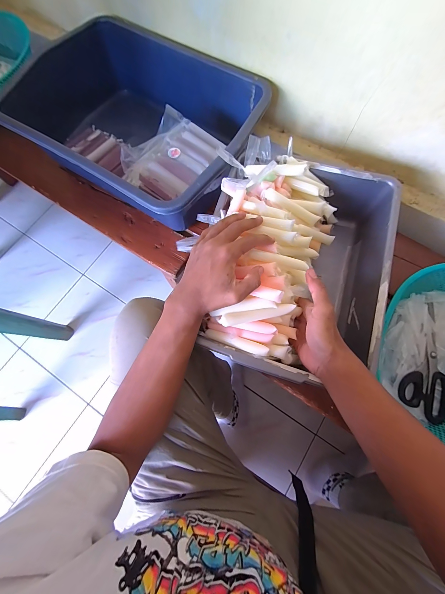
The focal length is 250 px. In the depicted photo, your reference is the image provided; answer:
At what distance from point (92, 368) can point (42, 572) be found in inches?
25.40

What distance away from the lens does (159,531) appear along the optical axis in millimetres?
247

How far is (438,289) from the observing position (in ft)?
1.511

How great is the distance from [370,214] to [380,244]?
0.346ft

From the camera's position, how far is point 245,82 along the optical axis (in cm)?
51.4

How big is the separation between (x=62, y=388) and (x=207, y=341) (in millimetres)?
658

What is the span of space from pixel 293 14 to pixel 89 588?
76.5 centimetres

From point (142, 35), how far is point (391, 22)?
51.0 cm

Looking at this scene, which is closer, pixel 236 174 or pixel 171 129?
pixel 236 174

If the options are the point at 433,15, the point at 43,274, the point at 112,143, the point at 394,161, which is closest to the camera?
the point at 433,15

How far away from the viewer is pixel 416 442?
25.3 cm

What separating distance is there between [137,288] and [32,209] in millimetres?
542

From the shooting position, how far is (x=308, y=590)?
0.341m

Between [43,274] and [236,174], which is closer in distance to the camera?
[236,174]

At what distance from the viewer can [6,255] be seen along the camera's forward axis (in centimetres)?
89.1

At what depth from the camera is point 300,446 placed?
701 millimetres

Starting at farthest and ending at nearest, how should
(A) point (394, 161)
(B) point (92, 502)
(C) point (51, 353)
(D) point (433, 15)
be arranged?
(C) point (51, 353) > (A) point (394, 161) > (D) point (433, 15) > (B) point (92, 502)

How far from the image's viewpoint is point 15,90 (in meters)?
0.517

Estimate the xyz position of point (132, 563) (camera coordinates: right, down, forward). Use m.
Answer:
(-0.076, 0.226, 0.209)

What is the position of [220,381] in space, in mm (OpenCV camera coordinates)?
(-5, 200, 585)

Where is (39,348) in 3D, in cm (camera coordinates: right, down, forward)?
(-59.0, 16.7, 79.3)

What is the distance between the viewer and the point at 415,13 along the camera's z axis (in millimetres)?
342
